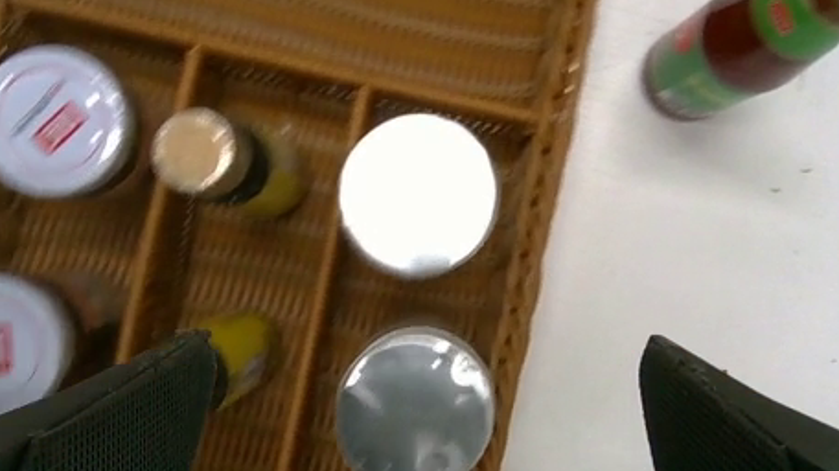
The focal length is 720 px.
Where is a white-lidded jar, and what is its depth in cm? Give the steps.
Pixel: (56, 131)
Opposite edges: (55, 46), (55, 197)
Apparent span = 197 - 46 = 151 px
Physical span ≈ 6.4 cm
Distance from the camera = focal length × physical span / apparent span = 720 × 6.4 / 151 = 30.5 cm
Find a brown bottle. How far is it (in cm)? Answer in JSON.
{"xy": [782, 17], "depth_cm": 27.9}
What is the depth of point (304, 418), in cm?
38.2
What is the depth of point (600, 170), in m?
0.42
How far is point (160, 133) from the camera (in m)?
0.25
